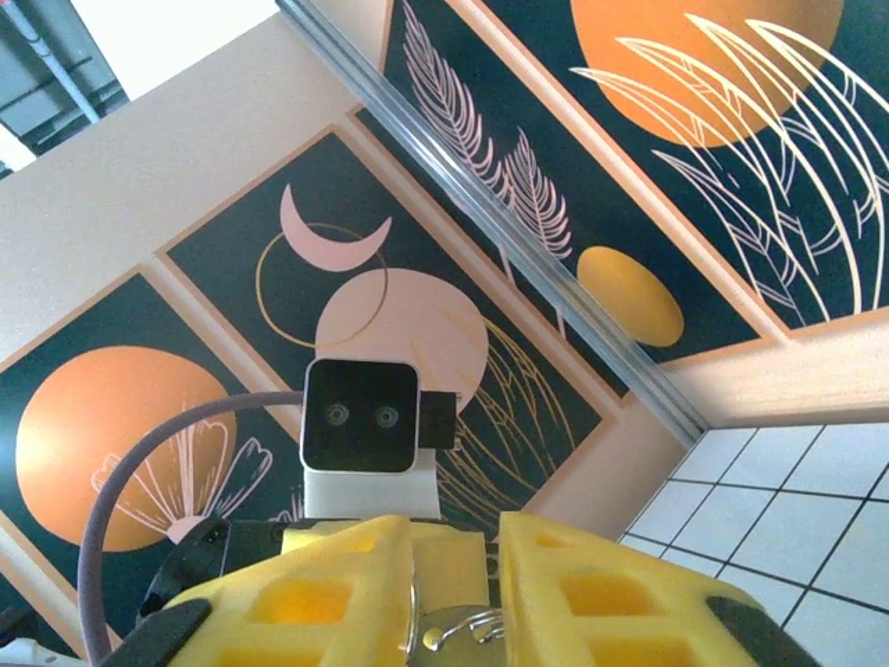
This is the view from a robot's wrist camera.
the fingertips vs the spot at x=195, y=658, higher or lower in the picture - higher
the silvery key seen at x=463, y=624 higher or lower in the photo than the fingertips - lower
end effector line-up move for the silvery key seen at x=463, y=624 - right 0.2 cm / down 2.4 cm
